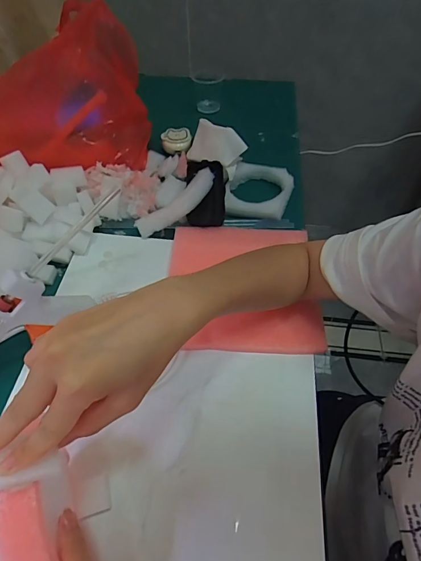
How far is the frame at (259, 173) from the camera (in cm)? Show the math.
Endpoints: (226, 187), (294, 187)
Physical span: about 9.8 cm
Span in the image = 294 - 226 = 68 px
Focal length: about 380 px
Depth = focal length * physical span / span in the image = 380 * 9.8 / 68 = 54.8 cm
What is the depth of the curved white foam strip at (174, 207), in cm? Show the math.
Endpoints: (140, 234), (213, 176)
Physical span: about 12.6 cm
Span in the image = sqrt((213 - 140)^2 + (234 - 176)^2) = 93 px
Depth = focal length * physical span / span in the image = 380 * 12.6 / 93 = 51.5 cm
